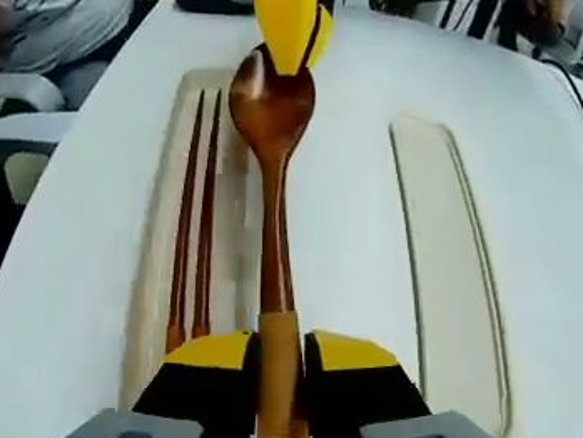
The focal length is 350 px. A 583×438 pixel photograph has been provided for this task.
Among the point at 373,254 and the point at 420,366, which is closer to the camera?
the point at 420,366

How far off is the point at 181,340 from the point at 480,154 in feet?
0.853

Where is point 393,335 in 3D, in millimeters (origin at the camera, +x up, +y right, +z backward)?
(-62, 53, -172)

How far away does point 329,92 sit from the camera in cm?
27.5

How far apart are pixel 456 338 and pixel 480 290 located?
3.7 cm

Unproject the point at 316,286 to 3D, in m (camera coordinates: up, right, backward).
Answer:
(-0.036, 0.013, -0.182)

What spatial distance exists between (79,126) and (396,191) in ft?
0.753

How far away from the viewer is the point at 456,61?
0.354 m

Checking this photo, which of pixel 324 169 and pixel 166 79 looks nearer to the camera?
pixel 324 169

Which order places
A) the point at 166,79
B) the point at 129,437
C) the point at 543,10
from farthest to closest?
the point at 543,10
the point at 166,79
the point at 129,437

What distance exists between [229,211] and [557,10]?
233.0 cm

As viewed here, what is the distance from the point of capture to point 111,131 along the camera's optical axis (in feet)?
0.717

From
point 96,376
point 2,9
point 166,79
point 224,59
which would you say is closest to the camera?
point 96,376

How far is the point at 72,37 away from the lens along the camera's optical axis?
47.5 cm

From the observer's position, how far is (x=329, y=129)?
249 mm

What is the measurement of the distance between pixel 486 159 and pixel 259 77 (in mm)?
201

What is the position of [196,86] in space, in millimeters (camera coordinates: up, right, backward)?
(104, -76, -257)

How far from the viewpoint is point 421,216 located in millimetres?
217

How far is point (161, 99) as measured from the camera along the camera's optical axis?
24.3 centimetres

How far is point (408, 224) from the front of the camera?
213mm

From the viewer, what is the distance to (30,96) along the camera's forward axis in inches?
15.31

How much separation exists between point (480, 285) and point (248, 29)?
311mm

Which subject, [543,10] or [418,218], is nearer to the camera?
[418,218]
